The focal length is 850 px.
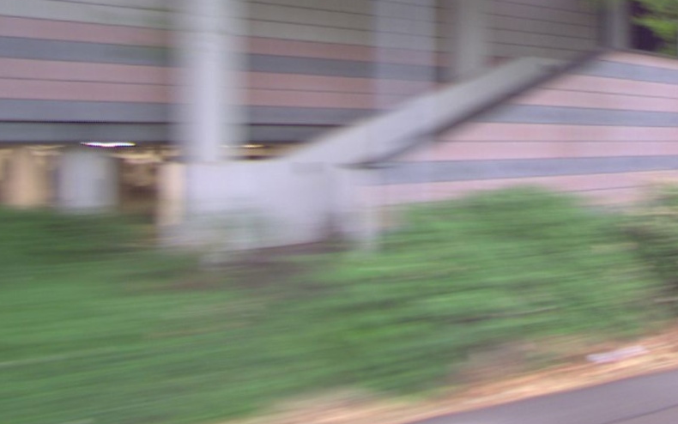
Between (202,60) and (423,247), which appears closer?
(423,247)

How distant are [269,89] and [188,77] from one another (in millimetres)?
1875

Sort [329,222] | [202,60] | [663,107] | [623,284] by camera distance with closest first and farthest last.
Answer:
[623,284], [202,60], [329,222], [663,107]

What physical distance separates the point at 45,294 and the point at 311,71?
974 cm

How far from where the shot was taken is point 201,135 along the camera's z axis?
1162 cm

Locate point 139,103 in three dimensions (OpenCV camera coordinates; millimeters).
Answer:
(-2676, -1464, 12566)

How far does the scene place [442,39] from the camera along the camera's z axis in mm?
14852

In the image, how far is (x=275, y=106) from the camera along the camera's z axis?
44.3 ft

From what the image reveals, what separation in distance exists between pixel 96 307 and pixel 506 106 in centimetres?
728

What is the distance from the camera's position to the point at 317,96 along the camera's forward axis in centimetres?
1381

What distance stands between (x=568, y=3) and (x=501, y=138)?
588 cm

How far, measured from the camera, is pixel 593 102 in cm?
1290

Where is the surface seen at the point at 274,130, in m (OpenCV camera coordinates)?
(-0.95, -1.21, 13.61)

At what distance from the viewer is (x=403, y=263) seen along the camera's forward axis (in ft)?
16.5

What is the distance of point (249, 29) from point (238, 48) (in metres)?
0.33

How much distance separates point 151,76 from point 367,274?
8611 millimetres

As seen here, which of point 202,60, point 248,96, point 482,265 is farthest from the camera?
point 248,96

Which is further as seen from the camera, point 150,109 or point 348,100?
point 348,100

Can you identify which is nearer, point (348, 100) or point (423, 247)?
point (423, 247)

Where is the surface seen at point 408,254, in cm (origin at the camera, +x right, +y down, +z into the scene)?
(41, 24, 506)

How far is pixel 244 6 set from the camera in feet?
43.1

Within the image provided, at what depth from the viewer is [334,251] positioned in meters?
4.66

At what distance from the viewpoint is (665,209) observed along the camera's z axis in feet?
22.1
